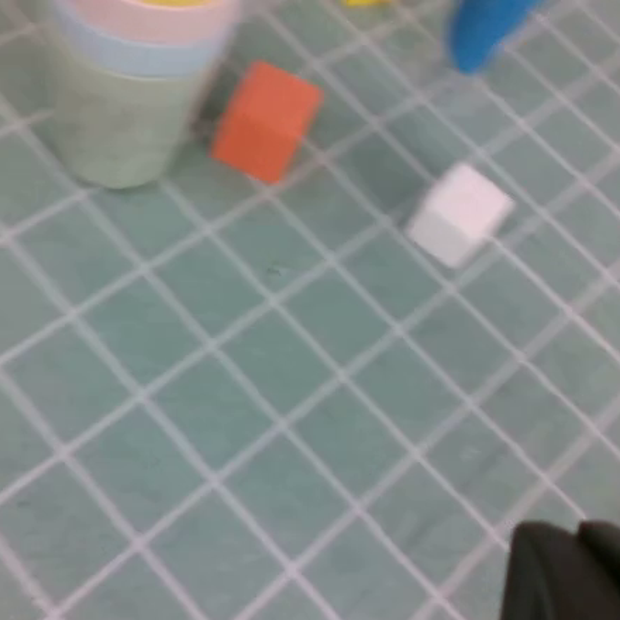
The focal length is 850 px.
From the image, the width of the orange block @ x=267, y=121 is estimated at 3.9 cm.
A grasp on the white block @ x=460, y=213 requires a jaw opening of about 4.5 cm.
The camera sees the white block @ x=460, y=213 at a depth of 40.8 cm.
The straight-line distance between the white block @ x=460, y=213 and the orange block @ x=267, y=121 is 10.2 cm.
